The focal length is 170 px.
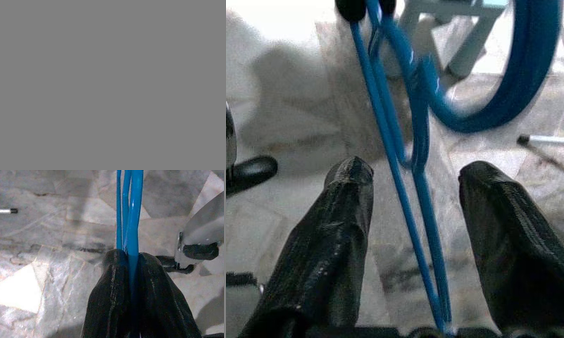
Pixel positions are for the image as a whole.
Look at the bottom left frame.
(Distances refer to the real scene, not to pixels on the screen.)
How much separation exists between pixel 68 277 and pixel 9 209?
493mm

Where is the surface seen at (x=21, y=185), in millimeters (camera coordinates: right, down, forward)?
(-526, -402, 969)

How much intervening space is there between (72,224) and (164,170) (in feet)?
1.964

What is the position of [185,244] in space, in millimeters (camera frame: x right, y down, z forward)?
(193, -25, 422)

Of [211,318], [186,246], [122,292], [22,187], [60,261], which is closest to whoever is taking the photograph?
[122,292]

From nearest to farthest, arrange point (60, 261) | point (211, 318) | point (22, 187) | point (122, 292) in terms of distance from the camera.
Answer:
point (122, 292), point (211, 318), point (60, 261), point (22, 187)

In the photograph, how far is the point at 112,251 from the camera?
87mm

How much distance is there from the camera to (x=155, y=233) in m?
0.799

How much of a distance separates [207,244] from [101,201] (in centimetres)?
62.7

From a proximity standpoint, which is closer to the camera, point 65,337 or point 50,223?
point 65,337

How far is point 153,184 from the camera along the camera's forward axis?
892 millimetres

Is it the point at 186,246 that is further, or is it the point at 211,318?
the point at 211,318

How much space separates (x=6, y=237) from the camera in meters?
0.867

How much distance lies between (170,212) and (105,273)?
0.850m

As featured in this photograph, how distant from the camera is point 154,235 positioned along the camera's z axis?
0.796m

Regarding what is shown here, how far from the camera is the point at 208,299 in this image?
67.4 cm

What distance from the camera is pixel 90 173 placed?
37.40 inches

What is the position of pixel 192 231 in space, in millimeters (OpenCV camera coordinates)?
(186, -52, 370)

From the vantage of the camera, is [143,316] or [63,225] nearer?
[143,316]

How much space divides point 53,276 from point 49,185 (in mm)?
537

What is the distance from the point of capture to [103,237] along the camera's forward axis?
2.660ft

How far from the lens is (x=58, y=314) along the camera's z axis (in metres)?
0.722

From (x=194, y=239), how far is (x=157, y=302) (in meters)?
0.367
